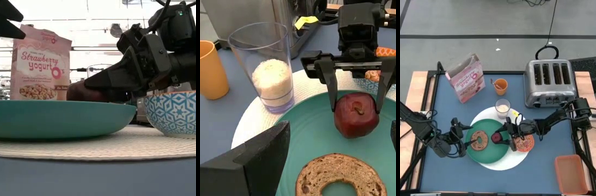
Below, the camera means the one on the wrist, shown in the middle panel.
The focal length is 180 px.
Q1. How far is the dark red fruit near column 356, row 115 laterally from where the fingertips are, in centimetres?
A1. 3.3 cm to the right

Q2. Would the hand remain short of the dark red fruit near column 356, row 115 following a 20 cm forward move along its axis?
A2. no

